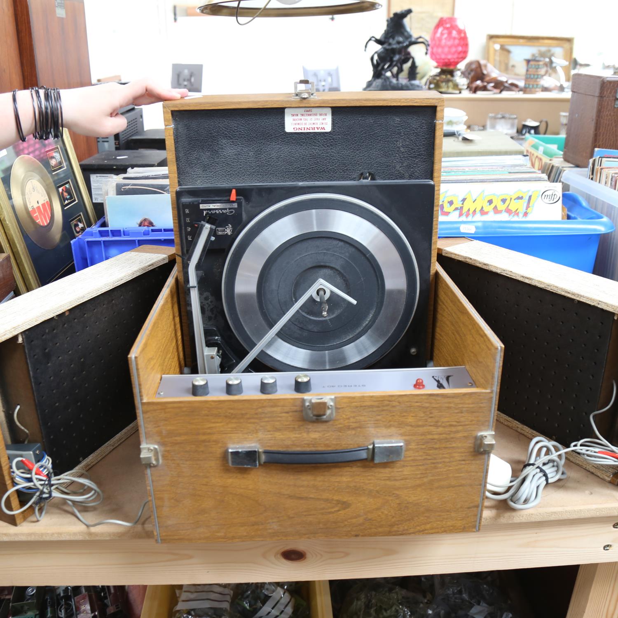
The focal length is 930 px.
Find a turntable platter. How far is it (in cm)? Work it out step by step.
Pixel: (333, 260)
Edges: (222, 284), (417, 280)
Apparent size = sqrt((417 - 222)**2 + (284 - 280)**2) = 195 px
Actual size ~ 29.9 cm
Distance = focal length * actual size / apparent size = 930 * 29.9 / 195 = 142.6 cm
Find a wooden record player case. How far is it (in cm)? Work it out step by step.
Pixel: (280, 416)
Edges: (301, 101), (320, 537)
Apparent size = sqrt((320 - 301)**2 + (537 - 101)**2) = 436 px
Actual size ~ 59.4 cm
Distance = focal length * actual size / apparent size = 930 * 59.4 / 436 = 126.7 cm
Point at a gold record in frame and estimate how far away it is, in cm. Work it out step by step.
Pixel: (36, 201)
Edges: (22, 154), (51, 248)
Apparent size = sqrt((51 - 22)**2 + (248 - 154)**2) = 98 px
Actual size ~ 18.6 cm
Distance = focal length * actual size / apparent size = 930 * 18.6 / 98 = 176.5 cm
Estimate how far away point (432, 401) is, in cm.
122.2
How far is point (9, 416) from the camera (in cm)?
135.2
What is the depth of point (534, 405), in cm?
147.0
